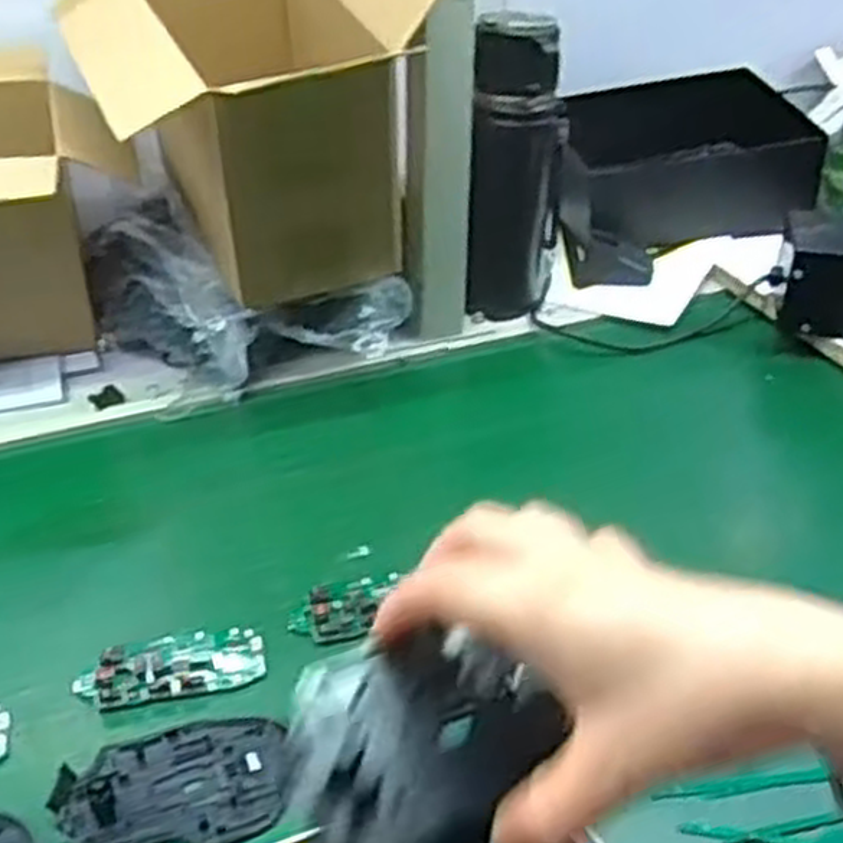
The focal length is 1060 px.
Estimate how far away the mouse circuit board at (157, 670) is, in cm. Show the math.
Opposite edges: (72, 685), (265, 652)
True span ≈ 10.8 cm
Span in the image = √((265 − 72)² + (685 − 652)²) = 196 px
Distance = focal length × true span ÷ span in the image = 1060 × 10.8 ÷ 196 = 58.4 cm
